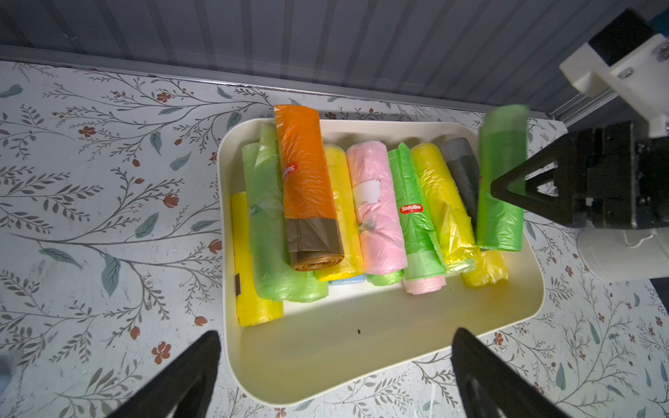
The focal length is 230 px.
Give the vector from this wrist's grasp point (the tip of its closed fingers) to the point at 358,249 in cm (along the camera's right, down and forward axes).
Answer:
(2.4, -1.3, 13.3)

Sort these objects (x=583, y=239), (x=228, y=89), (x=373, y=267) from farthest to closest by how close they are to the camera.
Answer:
1. (x=583, y=239)
2. (x=228, y=89)
3. (x=373, y=267)

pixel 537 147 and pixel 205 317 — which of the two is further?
pixel 537 147

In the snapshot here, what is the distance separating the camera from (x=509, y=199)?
0.706ft

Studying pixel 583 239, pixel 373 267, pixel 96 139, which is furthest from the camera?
pixel 583 239

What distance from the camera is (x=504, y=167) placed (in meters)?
0.246

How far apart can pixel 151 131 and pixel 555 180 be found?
1.390 ft

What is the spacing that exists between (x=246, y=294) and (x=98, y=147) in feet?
0.814

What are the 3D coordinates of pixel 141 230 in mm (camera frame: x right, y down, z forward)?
(-213, 23, 260)

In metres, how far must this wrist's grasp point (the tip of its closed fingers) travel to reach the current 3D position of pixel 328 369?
0.154

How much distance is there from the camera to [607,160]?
14.4cm

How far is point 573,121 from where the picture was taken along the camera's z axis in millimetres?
584

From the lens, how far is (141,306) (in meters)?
0.237

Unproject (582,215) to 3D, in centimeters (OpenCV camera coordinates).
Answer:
(17.2, 0.4, 16.2)

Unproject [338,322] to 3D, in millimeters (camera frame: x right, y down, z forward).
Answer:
(5, 125, 278)

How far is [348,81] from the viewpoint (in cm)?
43.7

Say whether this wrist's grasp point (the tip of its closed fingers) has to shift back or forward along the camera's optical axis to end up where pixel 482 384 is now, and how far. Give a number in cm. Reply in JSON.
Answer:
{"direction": "back", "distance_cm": 2.0}

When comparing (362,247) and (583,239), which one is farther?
(583,239)

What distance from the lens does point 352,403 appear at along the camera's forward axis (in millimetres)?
256

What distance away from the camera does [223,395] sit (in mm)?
229

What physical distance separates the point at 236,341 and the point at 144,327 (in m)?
0.107

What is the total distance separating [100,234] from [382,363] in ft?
1.028

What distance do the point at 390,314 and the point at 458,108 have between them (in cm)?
43.0

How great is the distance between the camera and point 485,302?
1.037 ft

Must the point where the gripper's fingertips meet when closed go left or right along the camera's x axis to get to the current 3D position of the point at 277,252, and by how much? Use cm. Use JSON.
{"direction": "left", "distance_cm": 4.9}

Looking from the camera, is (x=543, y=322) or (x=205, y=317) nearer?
(x=205, y=317)

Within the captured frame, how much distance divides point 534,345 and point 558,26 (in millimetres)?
485
